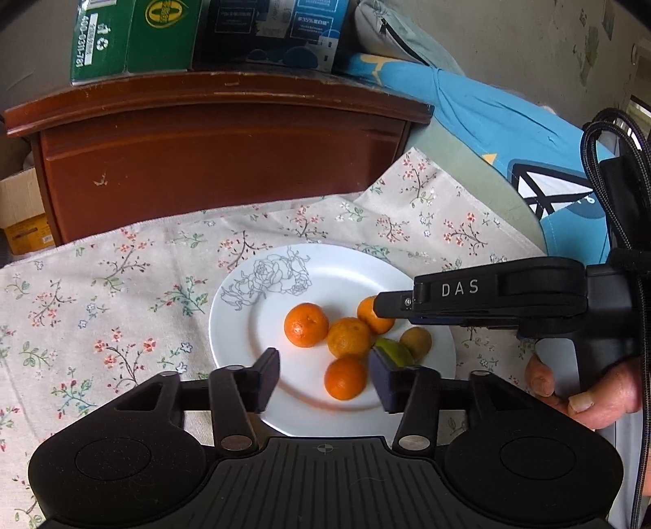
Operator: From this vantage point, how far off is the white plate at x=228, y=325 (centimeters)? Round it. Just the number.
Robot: 22
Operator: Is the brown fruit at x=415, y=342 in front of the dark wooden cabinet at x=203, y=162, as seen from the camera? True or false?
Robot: True.
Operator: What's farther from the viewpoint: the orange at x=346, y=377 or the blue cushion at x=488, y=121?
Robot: blue cushion
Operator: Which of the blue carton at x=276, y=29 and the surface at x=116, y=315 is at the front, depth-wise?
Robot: surface at x=116, y=315
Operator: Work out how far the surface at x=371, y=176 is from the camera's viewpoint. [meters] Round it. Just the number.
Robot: 0.41
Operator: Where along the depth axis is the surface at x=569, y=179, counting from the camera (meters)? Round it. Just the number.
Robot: 0.23
